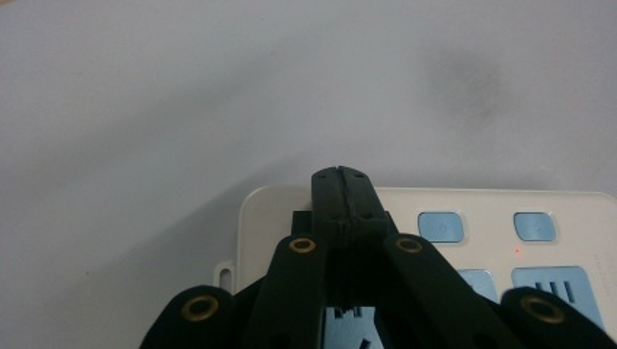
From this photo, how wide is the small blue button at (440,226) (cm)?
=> 1.1 cm
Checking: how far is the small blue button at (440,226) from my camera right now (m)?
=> 0.116 m
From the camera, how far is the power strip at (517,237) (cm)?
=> 12.1 cm
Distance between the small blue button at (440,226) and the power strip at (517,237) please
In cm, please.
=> 3.3 cm
